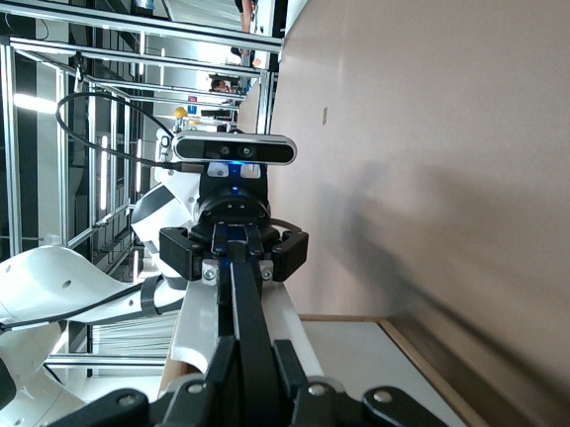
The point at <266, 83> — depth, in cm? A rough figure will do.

It's roughly 176 cm from the lens.

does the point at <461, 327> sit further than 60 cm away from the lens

no

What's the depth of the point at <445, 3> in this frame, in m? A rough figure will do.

Estimated at 0.32 m.

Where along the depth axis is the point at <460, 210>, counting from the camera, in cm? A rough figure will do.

The depth is 28 cm.

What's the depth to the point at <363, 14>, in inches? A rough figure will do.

That's 20 in.

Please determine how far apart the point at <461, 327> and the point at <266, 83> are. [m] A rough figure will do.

About 1.65 m.

